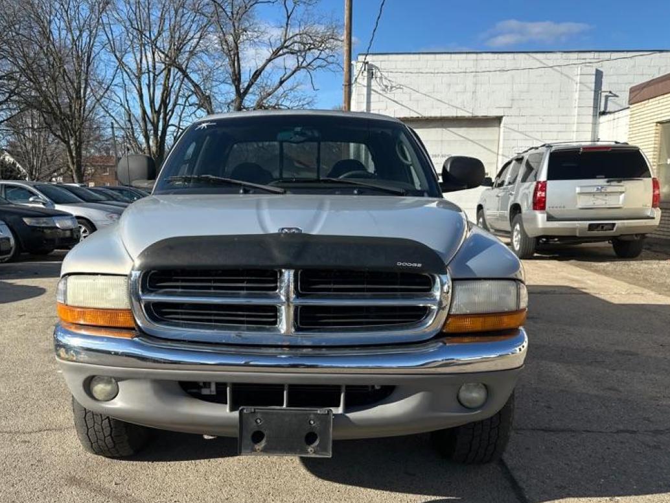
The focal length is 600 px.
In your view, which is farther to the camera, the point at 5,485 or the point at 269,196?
the point at 269,196

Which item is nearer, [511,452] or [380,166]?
[511,452]

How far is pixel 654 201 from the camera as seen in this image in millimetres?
10034

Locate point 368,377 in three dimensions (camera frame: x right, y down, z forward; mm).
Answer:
(122, 473, 2242)

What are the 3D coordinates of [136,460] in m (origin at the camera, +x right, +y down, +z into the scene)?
(-1.01, 1.06, 2.93)

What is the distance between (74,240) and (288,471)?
948 cm

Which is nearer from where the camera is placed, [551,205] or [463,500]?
[463,500]

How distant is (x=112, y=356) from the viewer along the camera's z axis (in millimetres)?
2250

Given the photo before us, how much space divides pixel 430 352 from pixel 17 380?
3174 mm

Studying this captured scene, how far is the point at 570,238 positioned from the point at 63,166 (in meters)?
46.2

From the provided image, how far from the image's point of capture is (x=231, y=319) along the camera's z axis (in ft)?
7.66

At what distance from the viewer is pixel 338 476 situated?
9.45 ft

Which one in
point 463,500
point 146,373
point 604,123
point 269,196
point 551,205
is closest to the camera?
point 146,373

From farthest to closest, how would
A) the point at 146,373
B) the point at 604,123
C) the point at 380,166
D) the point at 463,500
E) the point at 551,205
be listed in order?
the point at 604,123
the point at 551,205
the point at 380,166
the point at 463,500
the point at 146,373

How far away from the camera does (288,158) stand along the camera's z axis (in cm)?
378

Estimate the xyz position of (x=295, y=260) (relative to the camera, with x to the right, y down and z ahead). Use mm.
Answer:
(-152, 37, 2273)

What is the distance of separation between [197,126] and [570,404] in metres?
3.08

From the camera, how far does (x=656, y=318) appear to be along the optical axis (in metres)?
6.49

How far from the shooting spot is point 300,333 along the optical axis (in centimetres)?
230

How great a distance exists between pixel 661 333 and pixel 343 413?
15.4 feet

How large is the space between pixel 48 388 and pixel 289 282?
8.24 feet

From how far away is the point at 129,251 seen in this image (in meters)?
2.38

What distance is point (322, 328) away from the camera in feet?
7.68
